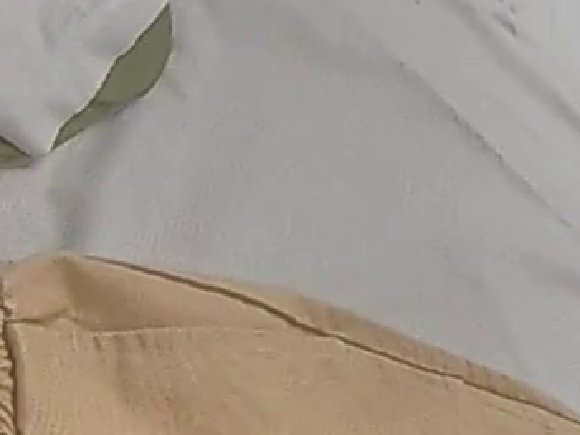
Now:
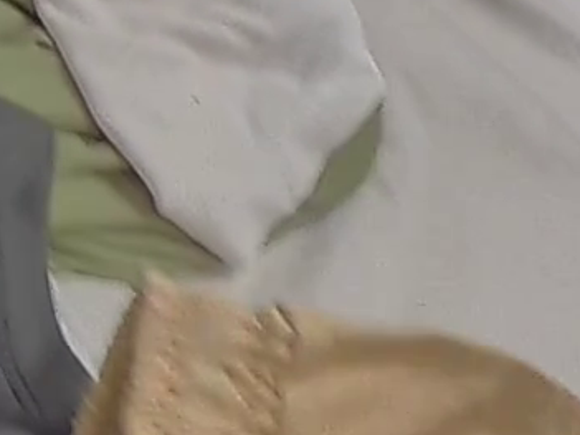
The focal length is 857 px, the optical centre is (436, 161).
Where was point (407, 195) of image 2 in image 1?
[196, 95]
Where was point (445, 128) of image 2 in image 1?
[236, 33]
